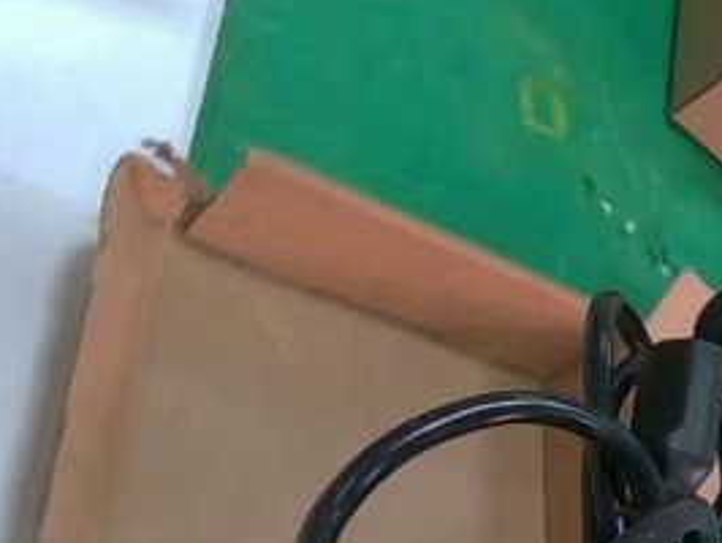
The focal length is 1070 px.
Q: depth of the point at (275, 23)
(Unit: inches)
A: 19.3 inches
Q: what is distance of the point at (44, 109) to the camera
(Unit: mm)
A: 409 millimetres
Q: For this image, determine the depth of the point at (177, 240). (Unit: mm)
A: 395 millimetres
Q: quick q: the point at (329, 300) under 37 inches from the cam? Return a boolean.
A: True
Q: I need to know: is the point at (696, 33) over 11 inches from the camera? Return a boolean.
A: True
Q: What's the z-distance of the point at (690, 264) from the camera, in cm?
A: 57.5 centimetres
